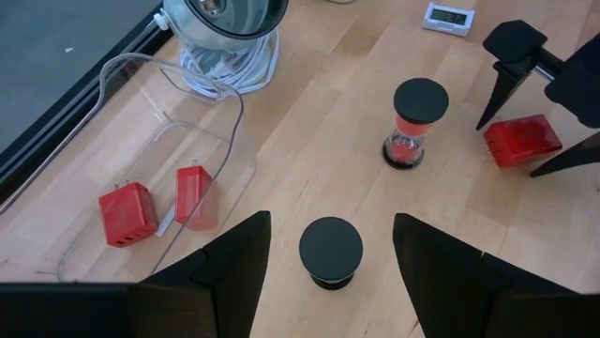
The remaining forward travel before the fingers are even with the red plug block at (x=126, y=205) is 0.19 m.
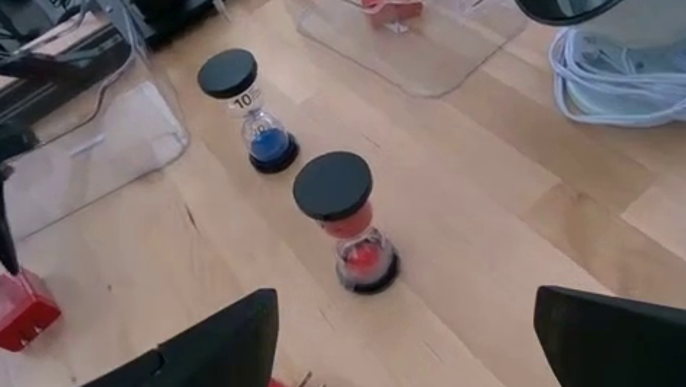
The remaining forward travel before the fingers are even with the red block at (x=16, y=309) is 0.23 m.
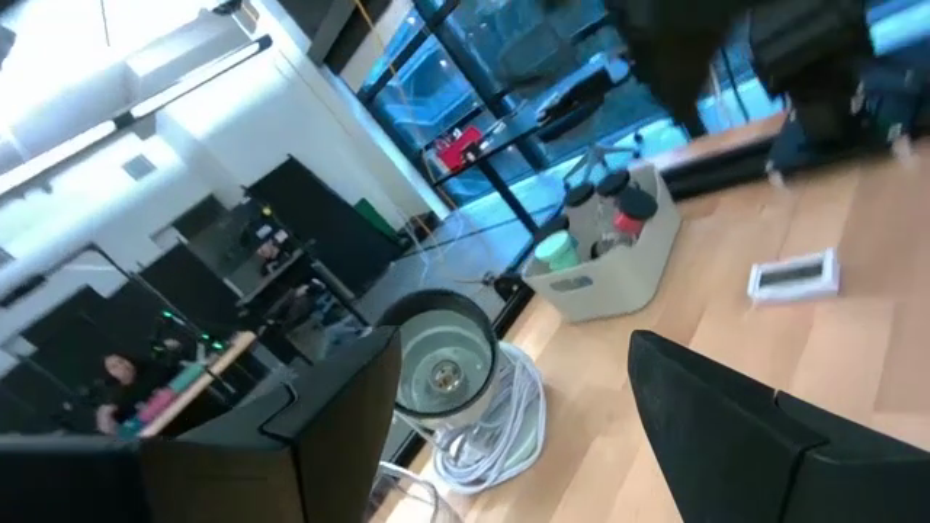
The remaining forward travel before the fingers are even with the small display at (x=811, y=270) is 0.26 m.
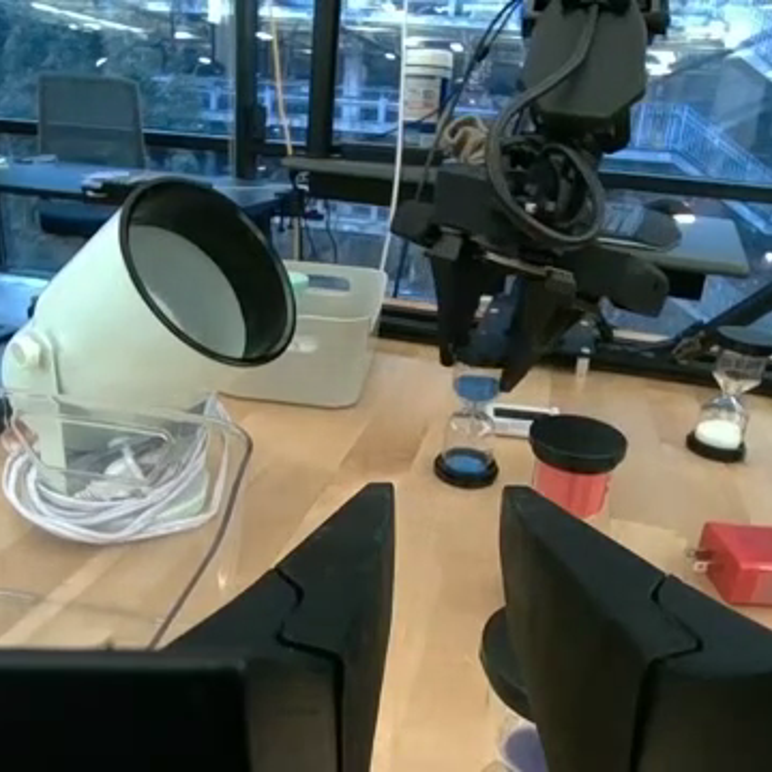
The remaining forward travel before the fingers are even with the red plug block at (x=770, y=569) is 0.22 m.
